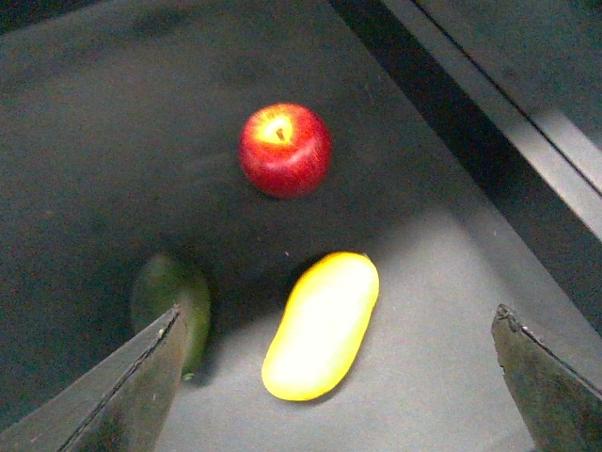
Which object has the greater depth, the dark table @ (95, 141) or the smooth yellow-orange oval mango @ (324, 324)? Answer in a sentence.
Of the dark table @ (95, 141) and the smooth yellow-orange oval mango @ (324, 324), the one farther from the camera is the dark table.
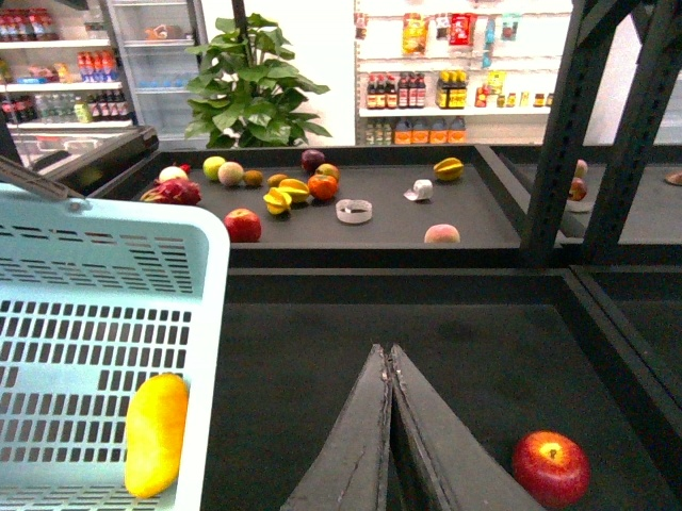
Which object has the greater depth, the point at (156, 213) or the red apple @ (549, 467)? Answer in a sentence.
Of the point at (156, 213) and the red apple @ (549, 467), the one farther from the camera is the red apple @ (549, 467).
